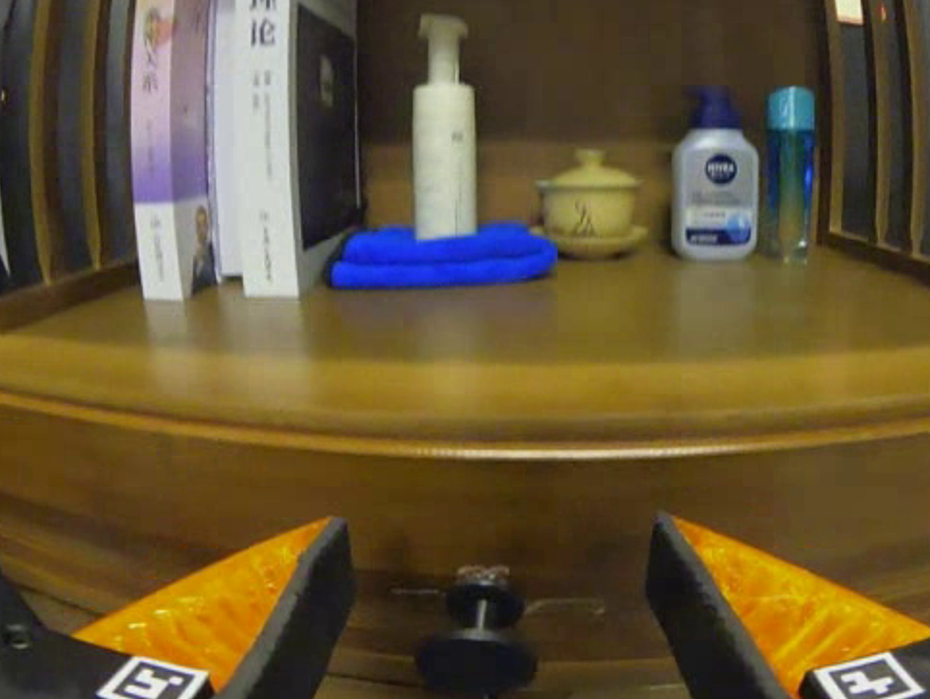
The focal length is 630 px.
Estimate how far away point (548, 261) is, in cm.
37.2
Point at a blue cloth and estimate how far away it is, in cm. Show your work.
Position in the image: (500, 242)
Edge pixels: (344, 248), (544, 240)
Apparent size = sqrt((544 - 344)**2 + (248 - 240)**2) = 200 px
True size ~ 11.9 cm
Depth = focal length * true size / apparent size = 630 * 11.9 / 200 = 37.5 cm
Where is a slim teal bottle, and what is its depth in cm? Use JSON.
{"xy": [792, 103], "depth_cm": 40.0}
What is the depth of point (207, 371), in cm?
22.4
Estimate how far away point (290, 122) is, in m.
0.329
